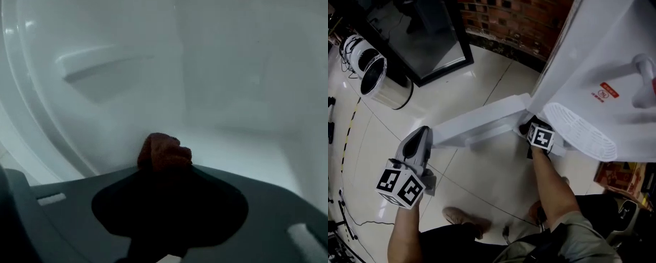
z offset pixel (174, 153) from pixel (108, 181)	3.1 cm
the bunched reddish-brown cloth seen at (164, 149) range from camera	9.8 cm
pixel (169, 158) distance to camera	9.5 cm
camera range to pixel (85, 184)	6.0 cm
depth of pixel (161, 150)	9.9 cm
